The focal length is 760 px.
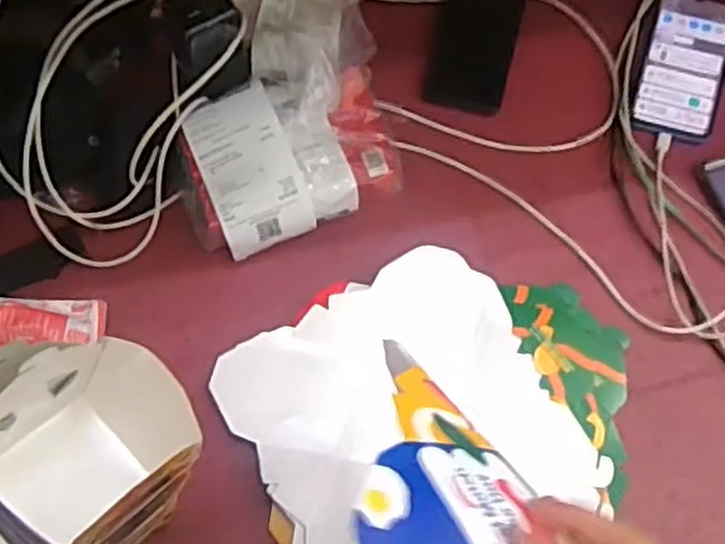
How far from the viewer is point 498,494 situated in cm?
35.6

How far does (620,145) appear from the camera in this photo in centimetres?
79.1

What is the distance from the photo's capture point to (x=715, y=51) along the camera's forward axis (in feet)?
2.73

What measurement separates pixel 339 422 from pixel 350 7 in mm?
384

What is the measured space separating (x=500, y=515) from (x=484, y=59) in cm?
54.8

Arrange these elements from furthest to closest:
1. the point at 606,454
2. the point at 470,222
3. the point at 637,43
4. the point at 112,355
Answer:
the point at 637,43 > the point at 470,222 > the point at 606,454 > the point at 112,355

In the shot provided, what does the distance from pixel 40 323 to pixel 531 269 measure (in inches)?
17.08

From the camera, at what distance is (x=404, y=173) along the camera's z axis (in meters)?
0.73

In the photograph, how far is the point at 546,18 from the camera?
33.02 inches

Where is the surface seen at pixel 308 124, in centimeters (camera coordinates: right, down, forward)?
(-5.2, -12.6, 68.8)

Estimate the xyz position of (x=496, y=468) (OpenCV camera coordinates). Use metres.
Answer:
(0.062, 0.096, 0.373)

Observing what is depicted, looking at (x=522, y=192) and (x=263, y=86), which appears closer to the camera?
(x=263, y=86)

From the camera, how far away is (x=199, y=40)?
65.3 cm

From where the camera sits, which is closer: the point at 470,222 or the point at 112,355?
the point at 112,355

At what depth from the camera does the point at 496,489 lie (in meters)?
0.36

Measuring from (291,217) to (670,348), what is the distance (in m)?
0.35

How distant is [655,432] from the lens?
2.213 ft

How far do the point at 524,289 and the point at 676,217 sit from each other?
0.514 ft

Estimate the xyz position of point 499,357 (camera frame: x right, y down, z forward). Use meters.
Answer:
(0.110, 0.074, 0.657)

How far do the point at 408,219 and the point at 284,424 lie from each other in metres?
0.23

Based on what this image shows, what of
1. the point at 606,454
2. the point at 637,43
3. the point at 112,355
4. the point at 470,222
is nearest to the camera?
the point at 112,355

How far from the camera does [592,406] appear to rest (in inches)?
26.48

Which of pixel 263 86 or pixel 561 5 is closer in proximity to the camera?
pixel 263 86
